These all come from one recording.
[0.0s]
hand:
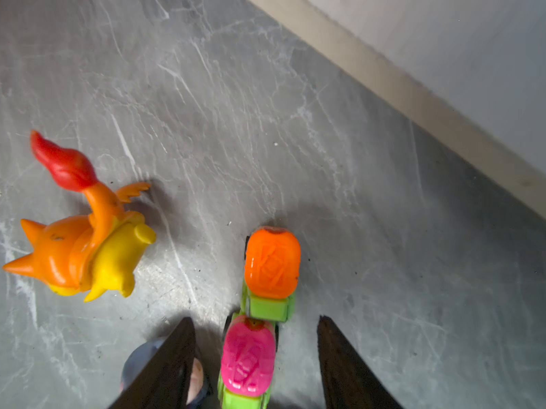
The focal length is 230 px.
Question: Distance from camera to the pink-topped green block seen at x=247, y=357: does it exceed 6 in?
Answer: nope

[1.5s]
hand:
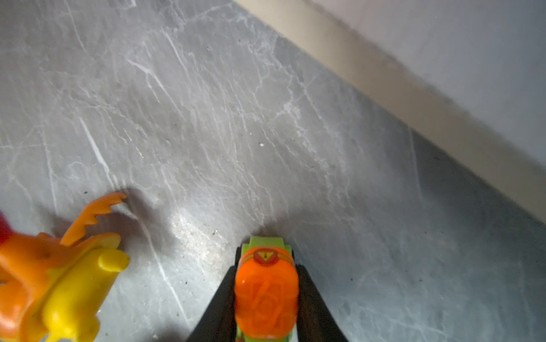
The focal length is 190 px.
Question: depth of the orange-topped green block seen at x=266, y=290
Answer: Relative to the camera, the orange-topped green block seen at x=266, y=290 sits at a depth of 2.9 in.

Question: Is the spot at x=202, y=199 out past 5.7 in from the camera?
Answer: nope

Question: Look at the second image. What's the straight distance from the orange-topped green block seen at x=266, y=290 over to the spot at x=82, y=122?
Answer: Going straight from the orange-topped green block seen at x=266, y=290 to the spot at x=82, y=122 covers 5.1 in.

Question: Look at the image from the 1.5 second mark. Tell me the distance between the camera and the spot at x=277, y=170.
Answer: The image puts the spot at x=277, y=170 at a depth of 4.1 in.

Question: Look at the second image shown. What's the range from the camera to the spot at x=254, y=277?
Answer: The image puts the spot at x=254, y=277 at a depth of 2.9 in.

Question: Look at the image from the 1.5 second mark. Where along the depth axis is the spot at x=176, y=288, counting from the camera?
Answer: The depth of the spot at x=176, y=288 is 4.4 in.

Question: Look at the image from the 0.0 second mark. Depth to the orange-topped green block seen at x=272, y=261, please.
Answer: The orange-topped green block seen at x=272, y=261 sits 4.1 in from the camera.

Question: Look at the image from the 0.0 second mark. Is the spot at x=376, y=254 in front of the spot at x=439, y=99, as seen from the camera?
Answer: nope

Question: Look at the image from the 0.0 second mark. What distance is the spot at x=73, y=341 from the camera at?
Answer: The camera sees the spot at x=73, y=341 at a depth of 5.5 in.

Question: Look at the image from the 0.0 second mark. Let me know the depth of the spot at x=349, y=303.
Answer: The spot at x=349, y=303 appears at a camera distance of 5.6 in.

